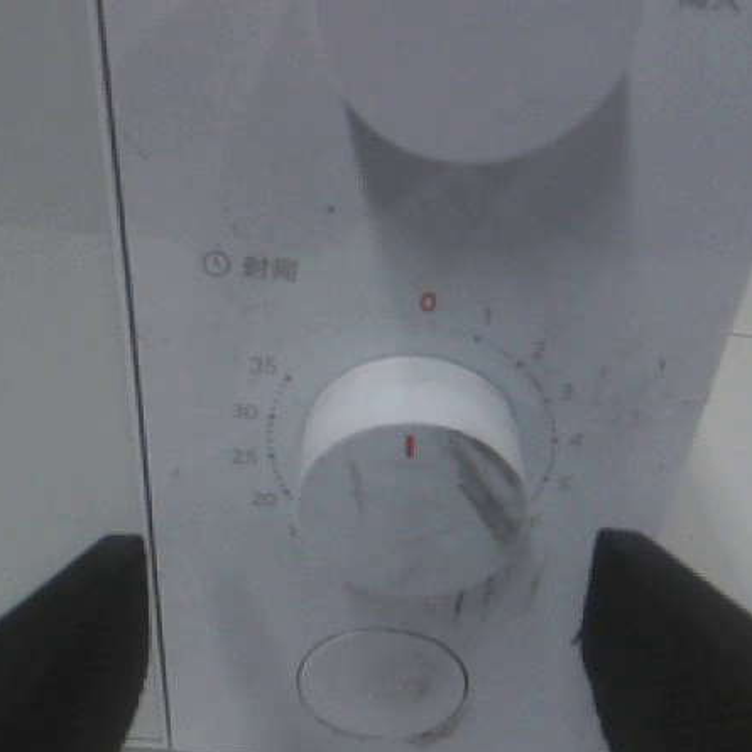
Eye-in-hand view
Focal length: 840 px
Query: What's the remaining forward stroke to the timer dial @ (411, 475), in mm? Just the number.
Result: 13
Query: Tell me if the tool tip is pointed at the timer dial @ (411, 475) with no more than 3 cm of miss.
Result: yes
